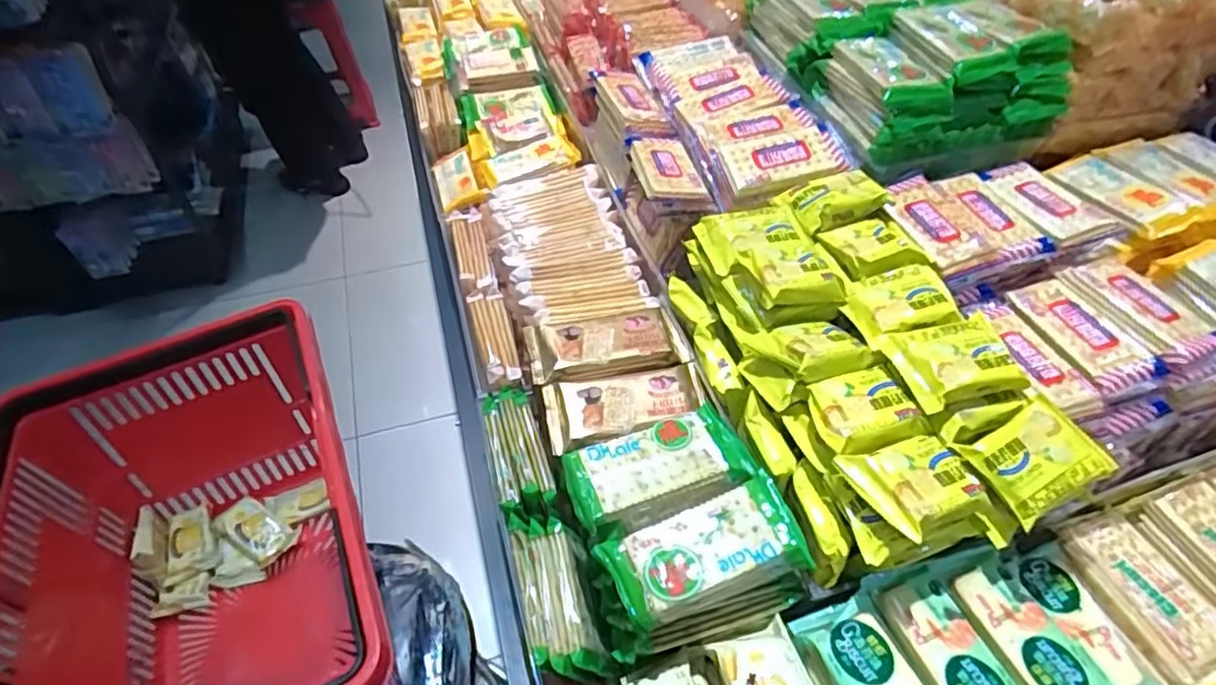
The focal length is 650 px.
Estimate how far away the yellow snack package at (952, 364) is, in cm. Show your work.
Opposite edges: (875, 344), (1030, 385)
Real size: about 11.2 cm
Apparent size = sqrt((1030 - 875)^2 + (385 - 344)^2) = 160 px
Distance = focal length * real size / apparent size = 650 * 11.2 / 160 = 45.5 cm
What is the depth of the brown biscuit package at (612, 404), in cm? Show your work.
Opposite edges: (545, 422), (700, 389)
Real size: about 13.1 cm
Apparent size = sqrt((700 - 545)^2 + (422 - 389)^2) = 158 px
Distance = focal length * real size / apparent size = 650 * 13.1 / 158 = 53.9 cm
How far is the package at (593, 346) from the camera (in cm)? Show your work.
Opposite edges: (527, 356), (672, 334)
Real size: about 13.0 cm
Apparent size = sqrt((672 - 527)^2 + (356 - 334)^2) = 147 px
Distance = focal length * real size / apparent size = 650 * 13.0 / 147 = 57.5 cm
